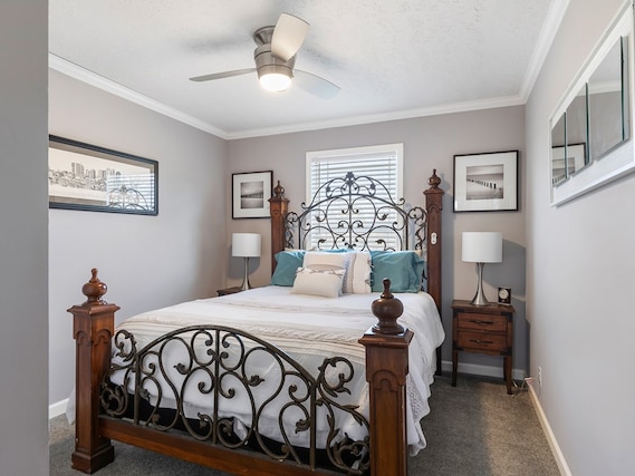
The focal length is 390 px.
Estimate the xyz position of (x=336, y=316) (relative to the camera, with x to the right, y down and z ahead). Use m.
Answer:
(0.12, 0.49, 2.49)

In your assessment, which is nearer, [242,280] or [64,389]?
[64,389]

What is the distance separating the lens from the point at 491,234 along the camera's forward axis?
11.3 ft

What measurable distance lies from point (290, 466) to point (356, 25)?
2.44m

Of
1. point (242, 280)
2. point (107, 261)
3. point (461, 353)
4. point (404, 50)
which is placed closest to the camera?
point (404, 50)

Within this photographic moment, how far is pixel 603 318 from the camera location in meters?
1.54

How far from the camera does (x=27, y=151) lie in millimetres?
697

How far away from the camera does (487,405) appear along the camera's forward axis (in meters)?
3.10

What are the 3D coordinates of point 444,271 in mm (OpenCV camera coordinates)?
(1252, 330, 3927)

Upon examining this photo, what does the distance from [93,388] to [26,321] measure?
1740mm

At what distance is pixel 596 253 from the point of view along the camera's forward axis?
1.63 meters

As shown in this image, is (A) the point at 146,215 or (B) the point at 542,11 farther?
(A) the point at 146,215

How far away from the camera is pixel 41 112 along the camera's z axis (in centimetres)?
73

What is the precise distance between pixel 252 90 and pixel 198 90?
1.60 ft

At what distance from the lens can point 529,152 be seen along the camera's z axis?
11.1ft

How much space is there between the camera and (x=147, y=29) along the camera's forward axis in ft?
7.97

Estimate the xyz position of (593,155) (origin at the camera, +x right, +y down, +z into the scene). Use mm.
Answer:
(1098, -330, 1608)

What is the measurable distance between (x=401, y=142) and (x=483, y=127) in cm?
78

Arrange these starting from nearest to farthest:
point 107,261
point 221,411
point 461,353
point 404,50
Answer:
point 221,411, point 404,50, point 107,261, point 461,353

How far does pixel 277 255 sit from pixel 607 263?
3.05 m

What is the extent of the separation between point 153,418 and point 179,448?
0.21 meters

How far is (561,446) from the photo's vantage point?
2208 millimetres

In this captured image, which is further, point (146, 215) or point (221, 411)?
point (146, 215)
